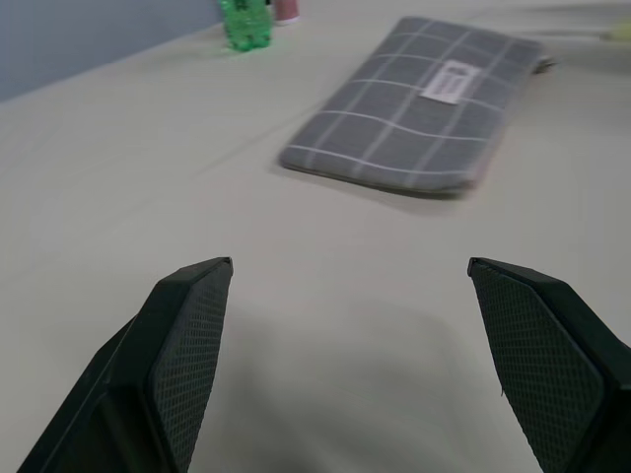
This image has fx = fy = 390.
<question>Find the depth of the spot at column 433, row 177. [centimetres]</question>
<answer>Approximately 21.8 centimetres</answer>
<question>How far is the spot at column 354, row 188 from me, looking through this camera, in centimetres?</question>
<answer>Approximately 23.4 centimetres</answer>
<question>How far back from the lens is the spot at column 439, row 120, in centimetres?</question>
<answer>Approximately 25.6 centimetres</answer>
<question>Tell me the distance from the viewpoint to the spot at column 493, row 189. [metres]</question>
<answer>Approximately 0.212 metres</answer>
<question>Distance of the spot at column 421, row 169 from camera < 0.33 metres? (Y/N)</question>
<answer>Y</answer>
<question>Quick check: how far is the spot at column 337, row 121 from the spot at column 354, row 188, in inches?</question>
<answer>Approximately 2.6 inches</answer>
